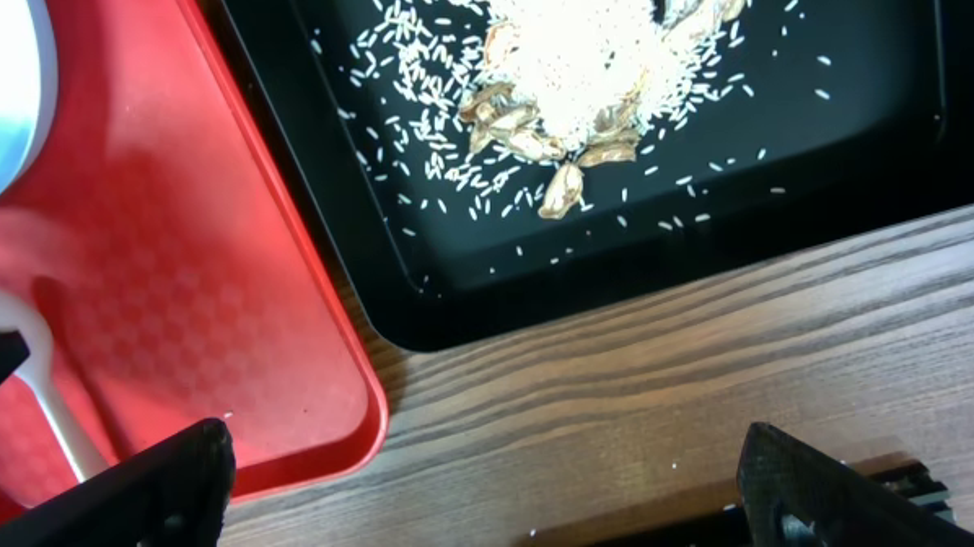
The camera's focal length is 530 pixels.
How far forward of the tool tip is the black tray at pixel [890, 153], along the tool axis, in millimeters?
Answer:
152 mm
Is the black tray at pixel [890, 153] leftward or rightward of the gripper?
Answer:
right
